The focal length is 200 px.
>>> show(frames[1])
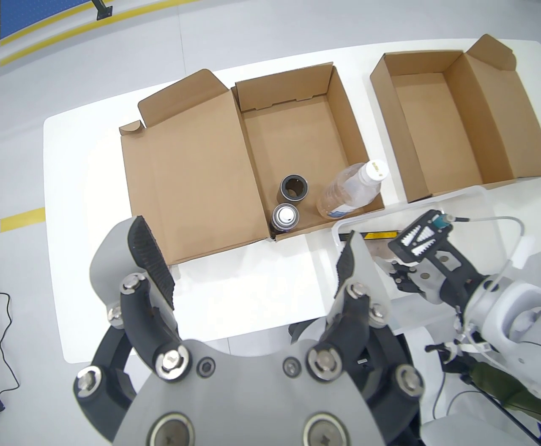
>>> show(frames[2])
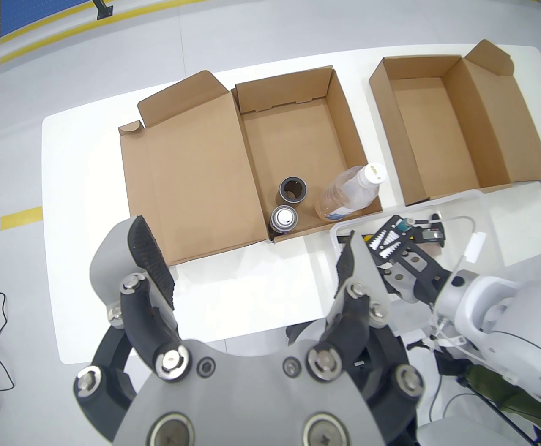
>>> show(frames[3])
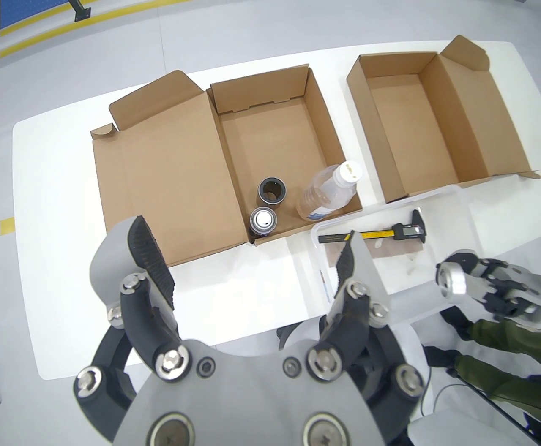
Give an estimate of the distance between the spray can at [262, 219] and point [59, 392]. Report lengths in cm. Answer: 168.8
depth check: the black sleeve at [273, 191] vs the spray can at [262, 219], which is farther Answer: black sleeve
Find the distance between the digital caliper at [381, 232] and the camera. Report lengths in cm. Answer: 41.7
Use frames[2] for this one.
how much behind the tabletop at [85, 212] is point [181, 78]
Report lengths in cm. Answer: 91.8
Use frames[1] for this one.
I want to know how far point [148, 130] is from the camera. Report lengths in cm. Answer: 43.7
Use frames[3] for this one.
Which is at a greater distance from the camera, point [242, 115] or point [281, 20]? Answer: point [281, 20]
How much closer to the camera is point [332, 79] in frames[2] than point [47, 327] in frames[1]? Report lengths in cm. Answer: 74.2
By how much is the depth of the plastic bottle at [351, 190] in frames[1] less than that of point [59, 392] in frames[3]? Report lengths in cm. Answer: 75.4
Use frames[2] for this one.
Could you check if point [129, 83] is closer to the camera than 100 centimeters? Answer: No
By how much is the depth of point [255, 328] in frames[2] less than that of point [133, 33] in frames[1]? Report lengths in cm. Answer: 102.4
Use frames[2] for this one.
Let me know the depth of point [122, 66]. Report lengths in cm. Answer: 138.7
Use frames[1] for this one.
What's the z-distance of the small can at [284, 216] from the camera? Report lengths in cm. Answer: 32.5
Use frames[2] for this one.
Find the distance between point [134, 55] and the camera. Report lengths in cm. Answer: 139.9
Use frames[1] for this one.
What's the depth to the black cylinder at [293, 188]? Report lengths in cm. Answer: 39.7
